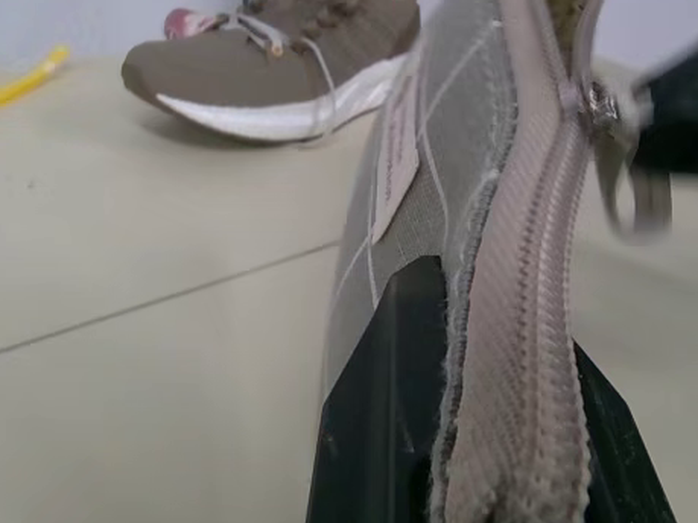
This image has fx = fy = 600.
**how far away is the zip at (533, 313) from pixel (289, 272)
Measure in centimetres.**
23 centimetres

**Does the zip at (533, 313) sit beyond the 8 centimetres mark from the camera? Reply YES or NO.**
NO

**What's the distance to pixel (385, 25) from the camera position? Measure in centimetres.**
45 centimetres

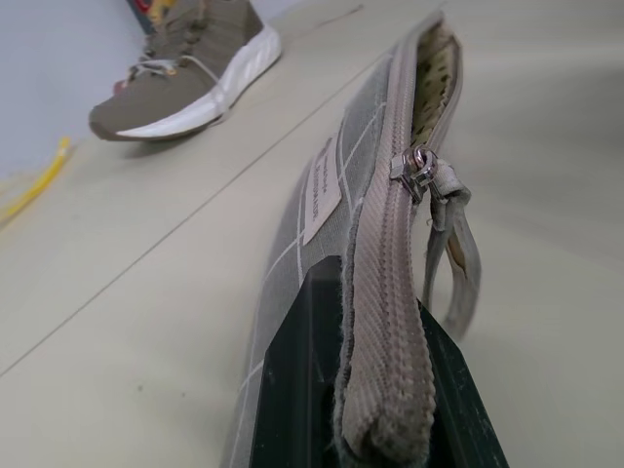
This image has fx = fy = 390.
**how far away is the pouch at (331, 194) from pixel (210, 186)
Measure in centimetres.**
20 centimetres

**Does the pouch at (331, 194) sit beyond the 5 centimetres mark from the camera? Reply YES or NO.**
YES

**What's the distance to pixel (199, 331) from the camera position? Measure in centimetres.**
19 centimetres

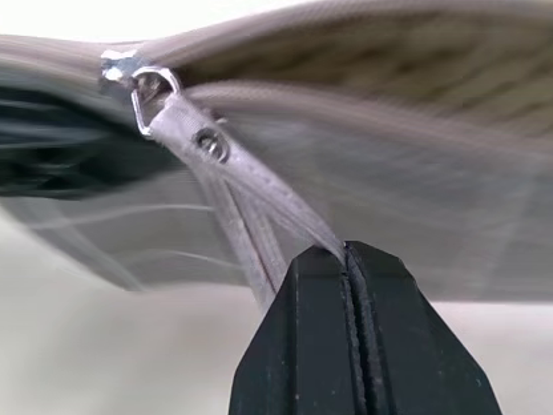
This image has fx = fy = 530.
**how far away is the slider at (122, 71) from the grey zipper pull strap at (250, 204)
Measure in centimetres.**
3 centimetres

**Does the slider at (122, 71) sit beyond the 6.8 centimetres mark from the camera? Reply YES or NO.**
YES

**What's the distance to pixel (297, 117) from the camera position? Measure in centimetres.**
9 centimetres

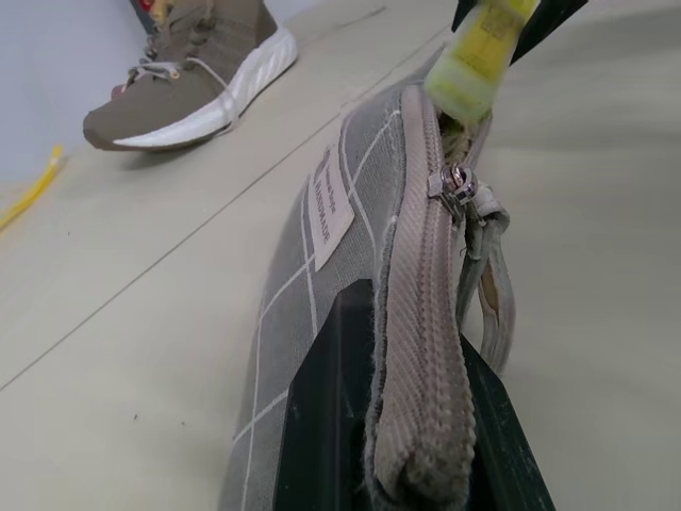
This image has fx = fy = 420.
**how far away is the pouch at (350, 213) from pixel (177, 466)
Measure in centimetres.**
11 centimetres

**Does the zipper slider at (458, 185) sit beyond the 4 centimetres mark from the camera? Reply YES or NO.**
YES

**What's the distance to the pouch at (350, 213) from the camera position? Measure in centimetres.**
11 centimetres

